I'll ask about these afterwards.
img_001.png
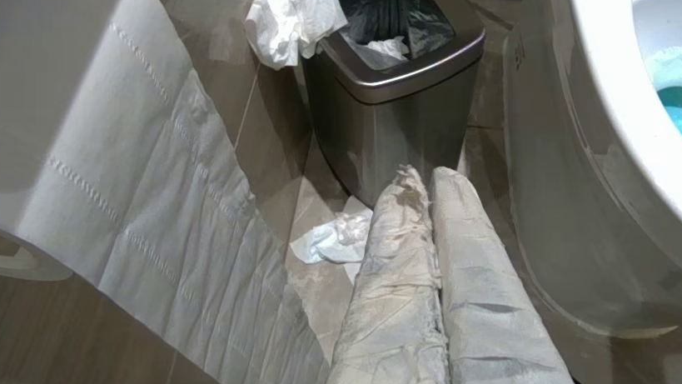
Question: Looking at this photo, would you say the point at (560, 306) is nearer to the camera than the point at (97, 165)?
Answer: no

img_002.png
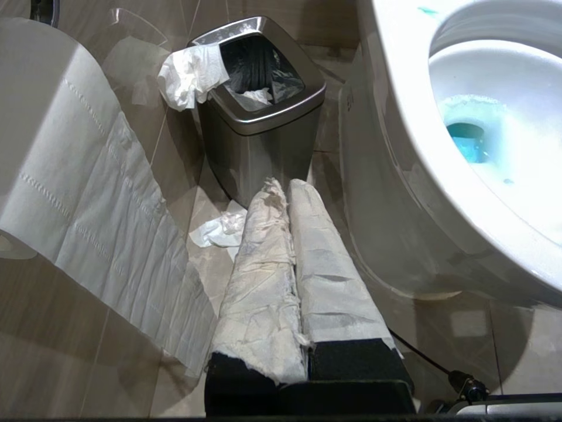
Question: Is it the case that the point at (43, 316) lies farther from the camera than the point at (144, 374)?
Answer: no

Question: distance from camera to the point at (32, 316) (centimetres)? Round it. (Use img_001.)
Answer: 29 centimetres

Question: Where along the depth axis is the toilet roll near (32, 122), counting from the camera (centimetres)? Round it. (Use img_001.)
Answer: 16 centimetres

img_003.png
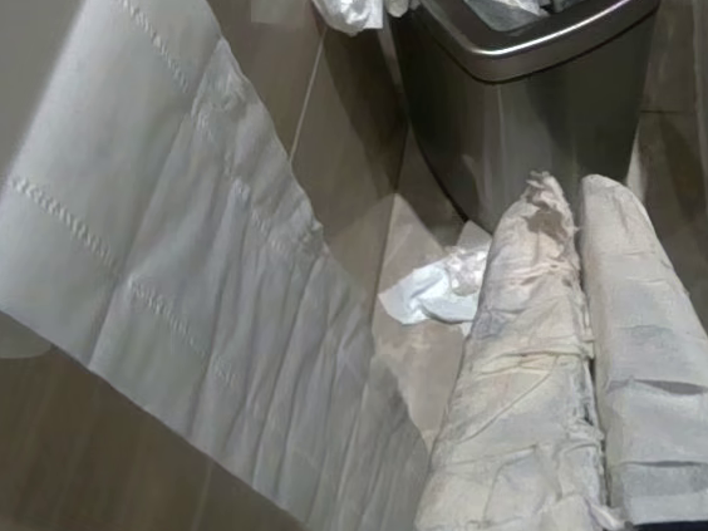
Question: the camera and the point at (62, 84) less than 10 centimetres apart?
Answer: no

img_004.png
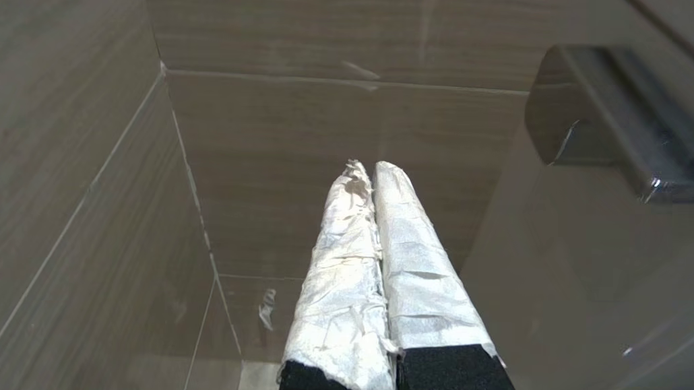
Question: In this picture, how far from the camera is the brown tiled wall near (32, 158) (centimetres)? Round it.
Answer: 21 centimetres

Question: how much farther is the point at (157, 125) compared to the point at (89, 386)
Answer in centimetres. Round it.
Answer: 10 centimetres

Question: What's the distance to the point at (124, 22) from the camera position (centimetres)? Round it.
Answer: 31 centimetres

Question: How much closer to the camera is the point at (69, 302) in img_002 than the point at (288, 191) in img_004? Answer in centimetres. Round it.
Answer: 14 centimetres

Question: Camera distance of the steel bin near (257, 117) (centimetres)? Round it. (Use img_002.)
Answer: 58 centimetres

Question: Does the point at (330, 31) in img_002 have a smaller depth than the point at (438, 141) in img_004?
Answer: no

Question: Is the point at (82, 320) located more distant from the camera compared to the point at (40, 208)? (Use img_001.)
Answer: yes

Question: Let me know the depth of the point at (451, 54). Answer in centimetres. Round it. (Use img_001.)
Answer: 59 centimetres

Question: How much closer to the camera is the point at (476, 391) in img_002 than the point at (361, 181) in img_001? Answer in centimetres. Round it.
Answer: 25 centimetres

